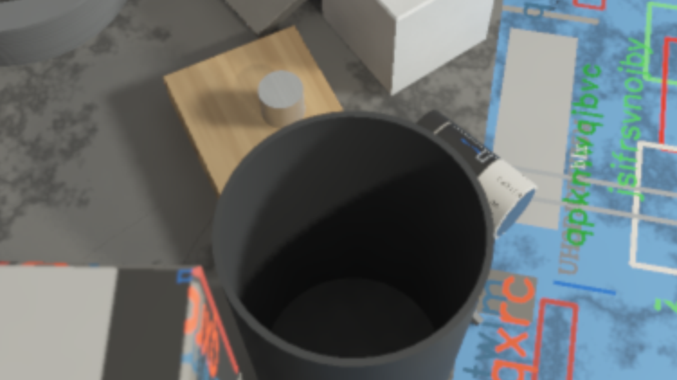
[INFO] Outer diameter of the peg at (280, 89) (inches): 0.7 inches
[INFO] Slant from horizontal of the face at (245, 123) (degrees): 0°
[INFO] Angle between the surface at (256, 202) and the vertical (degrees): 1°
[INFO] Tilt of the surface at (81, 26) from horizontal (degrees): 90°
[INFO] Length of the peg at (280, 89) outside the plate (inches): 0.6 inches
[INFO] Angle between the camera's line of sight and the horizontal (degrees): 62°
